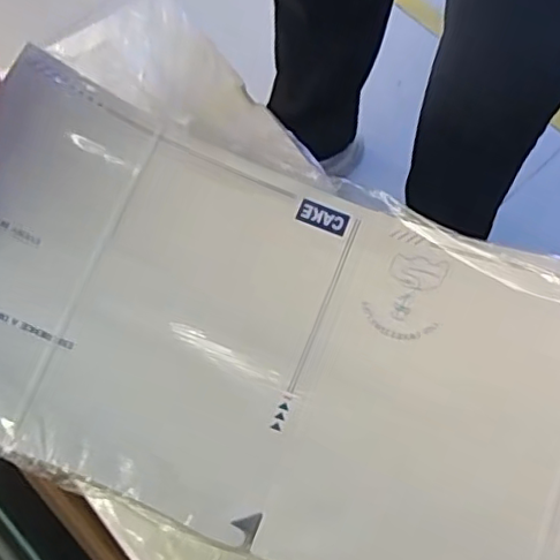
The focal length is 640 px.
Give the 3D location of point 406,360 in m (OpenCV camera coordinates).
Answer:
(0.089, 0.057, 0.440)

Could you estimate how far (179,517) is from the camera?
0.39 metres

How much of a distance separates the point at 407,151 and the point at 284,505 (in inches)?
38.22

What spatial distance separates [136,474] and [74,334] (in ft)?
0.33

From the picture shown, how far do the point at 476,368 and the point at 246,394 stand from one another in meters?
0.16

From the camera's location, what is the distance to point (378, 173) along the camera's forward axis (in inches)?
49.34

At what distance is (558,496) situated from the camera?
14.51 inches

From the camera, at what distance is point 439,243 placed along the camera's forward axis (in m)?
0.47

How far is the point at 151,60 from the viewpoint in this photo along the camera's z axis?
0.61 metres

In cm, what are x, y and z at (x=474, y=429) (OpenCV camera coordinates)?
(12.9, 9.9, 40.9)

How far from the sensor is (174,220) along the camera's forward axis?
1.578 ft

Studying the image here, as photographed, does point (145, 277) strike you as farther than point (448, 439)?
Yes

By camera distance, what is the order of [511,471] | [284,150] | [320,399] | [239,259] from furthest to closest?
[284,150] > [239,259] > [320,399] > [511,471]

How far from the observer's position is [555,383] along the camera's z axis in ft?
1.33

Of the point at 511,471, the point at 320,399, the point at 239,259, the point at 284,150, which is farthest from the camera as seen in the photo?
the point at 284,150

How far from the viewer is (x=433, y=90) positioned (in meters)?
0.80

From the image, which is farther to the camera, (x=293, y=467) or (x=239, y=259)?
(x=239, y=259)

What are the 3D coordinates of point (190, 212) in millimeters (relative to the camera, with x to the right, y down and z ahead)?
(-62, -45, 485)

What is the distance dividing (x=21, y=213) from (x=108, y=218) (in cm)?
5.4

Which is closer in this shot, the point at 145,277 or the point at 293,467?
the point at 293,467

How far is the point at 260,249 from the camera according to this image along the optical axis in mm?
480

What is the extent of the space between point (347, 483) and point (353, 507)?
1.6 cm

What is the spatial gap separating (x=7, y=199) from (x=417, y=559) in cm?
35.2
